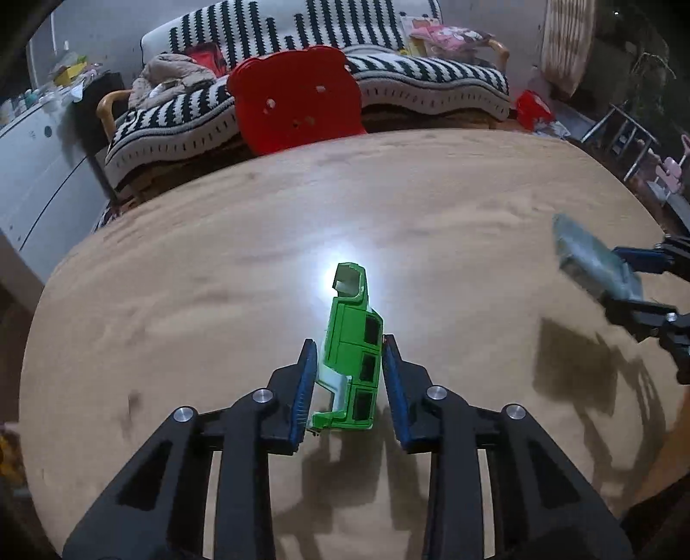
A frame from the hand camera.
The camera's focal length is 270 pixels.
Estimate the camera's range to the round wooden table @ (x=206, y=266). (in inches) 8.3 inches
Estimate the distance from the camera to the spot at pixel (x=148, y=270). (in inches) 8.4 inches
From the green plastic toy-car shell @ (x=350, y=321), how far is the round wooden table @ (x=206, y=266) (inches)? 6.4 inches
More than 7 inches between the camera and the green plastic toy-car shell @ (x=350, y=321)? nope
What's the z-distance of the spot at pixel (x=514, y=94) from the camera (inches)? 57.5 inches
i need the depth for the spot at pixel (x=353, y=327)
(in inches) 4.3 inches
